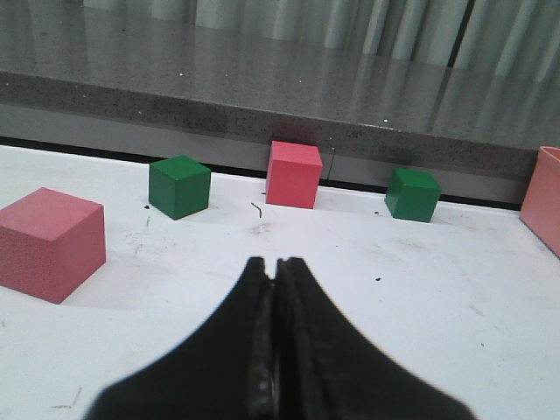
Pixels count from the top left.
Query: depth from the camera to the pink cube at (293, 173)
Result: 0.503m
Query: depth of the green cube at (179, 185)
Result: 0.443m
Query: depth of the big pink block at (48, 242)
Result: 0.305m
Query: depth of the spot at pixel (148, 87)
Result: 0.542m
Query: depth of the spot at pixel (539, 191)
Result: 0.552m
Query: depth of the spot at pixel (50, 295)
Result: 0.328m
